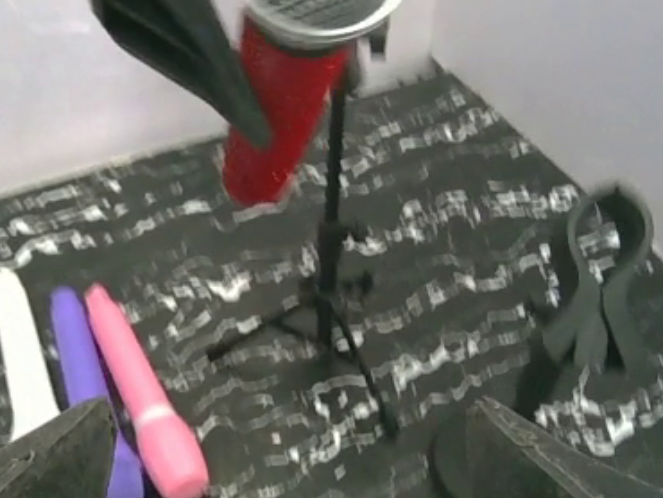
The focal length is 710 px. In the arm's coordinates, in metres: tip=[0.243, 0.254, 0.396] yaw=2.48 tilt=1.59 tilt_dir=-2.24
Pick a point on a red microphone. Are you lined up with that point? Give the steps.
Red microphone: pixel (291, 81)
Going straight down, the gripper lands: below the picture
Gap right in the picture ≈ 0.000 m
Gap up in the picture ≈ 0.140 m
Picture right, in the arm's axes = (cos(yaw), sin(yaw)) = (cos(2.48), sin(2.48)) = (-0.789, 0.614)
Picture up, in the arm's axes = (-sin(yaw), cos(yaw)) = (-0.614, -0.789)
Move = gap right × picture right + gap up × picture up = 0.000 × (-0.789, 0.614) + 0.140 × (-0.614, -0.789) = (-0.086, -0.110) m
Target = tip + move = (0.243, 0.254) + (-0.086, -0.110) = (0.157, 0.144) m
Length of the move = √((-0.086)² + (-0.110)²) = 0.140 m
Lined up (within 0.02 m)? 0.140 ≥ 0.02, so no
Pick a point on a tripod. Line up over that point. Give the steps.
Tripod: pixel (323, 292)
Going straight down, the gripper lands: below the picture
Gap right in the picture ≈ 0.027 m
Gap up in the picture ≈ 0.309 m
Picture right, in the arm's axes = (cos(yaw), sin(yaw)) = (cos(2.48), sin(2.48)) = (-0.789, 0.614)
Picture up, in the arm's axes = (-sin(yaw), cos(yaw)) = (-0.614, -0.789)
Move = gap right × picture right + gap up × picture up = 0.027 × (-0.789, 0.614) + 0.309 × (-0.614, -0.789) = (-0.211, -0.227) m
Target = tip + move = (0.243, 0.254) + (-0.211, -0.227) = (0.032, 0.027) m
Length of the move = √((-0.211)² + (-0.227)²) = 0.310 m
Lined up to begin with (within 0.02 m)? 0.310 ≥ 0.02, so no
